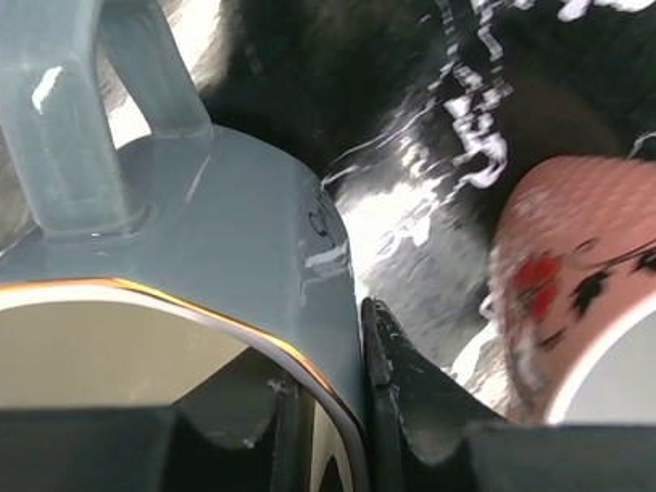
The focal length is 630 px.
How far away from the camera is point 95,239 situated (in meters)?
0.097

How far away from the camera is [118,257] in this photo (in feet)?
0.308

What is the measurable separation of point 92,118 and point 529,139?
0.480 ft

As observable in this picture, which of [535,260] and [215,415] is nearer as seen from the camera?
[215,415]

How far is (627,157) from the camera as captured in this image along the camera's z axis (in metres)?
0.198

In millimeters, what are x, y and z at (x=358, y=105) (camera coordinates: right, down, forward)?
(10, -44, 194)

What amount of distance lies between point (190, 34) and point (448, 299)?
0.122 m

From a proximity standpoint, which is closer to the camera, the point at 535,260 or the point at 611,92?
the point at 535,260

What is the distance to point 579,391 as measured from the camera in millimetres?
115

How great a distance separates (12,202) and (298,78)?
0.341 ft

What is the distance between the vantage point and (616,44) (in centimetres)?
18.4

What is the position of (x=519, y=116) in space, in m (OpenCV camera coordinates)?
(0.060, -0.041, 0.194)

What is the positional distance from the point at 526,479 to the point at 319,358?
0.065 m

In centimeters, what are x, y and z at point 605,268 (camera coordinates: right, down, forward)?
(5.3, 0.4, 11.8)

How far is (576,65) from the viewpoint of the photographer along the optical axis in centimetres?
18.7

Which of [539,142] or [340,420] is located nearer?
[340,420]

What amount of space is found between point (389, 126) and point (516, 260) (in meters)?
0.062

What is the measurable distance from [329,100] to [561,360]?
11.1 centimetres

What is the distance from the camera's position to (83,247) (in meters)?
0.095

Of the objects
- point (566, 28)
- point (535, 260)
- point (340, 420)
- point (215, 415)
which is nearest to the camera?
point (215, 415)

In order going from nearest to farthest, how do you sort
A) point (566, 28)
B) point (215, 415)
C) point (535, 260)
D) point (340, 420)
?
point (215, 415) → point (340, 420) → point (535, 260) → point (566, 28)

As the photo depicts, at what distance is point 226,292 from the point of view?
0.313 ft

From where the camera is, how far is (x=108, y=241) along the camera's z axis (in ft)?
0.318
